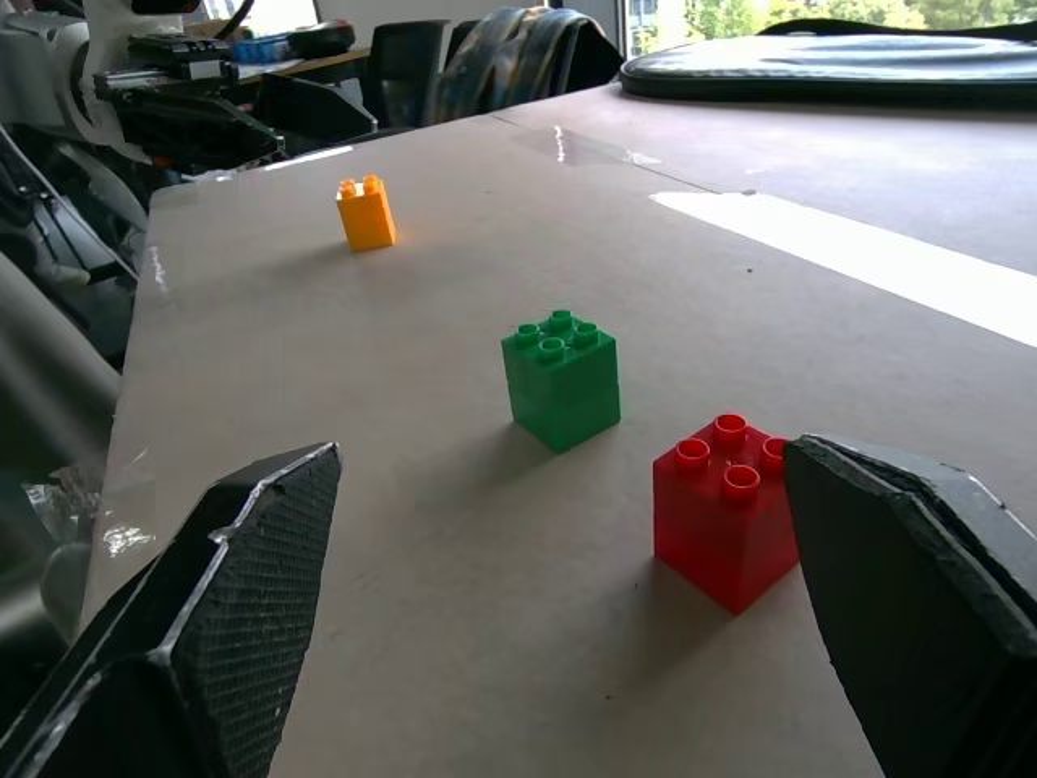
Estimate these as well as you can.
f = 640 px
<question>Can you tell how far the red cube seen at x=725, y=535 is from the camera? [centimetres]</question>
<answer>15.8 centimetres.</answer>
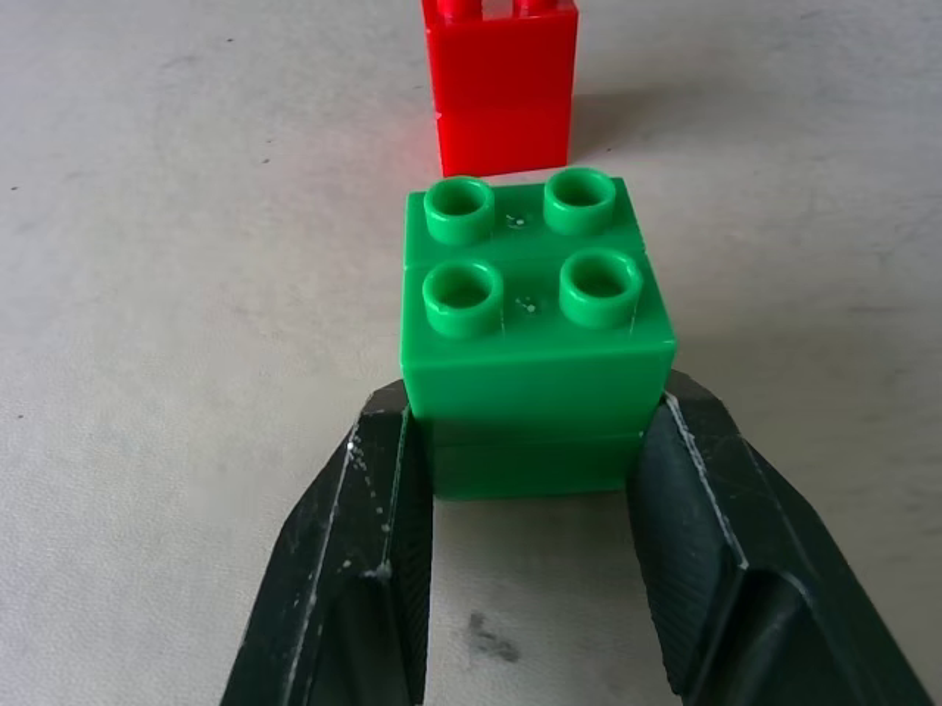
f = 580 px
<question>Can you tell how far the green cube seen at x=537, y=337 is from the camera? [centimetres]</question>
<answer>7.3 centimetres.</answer>
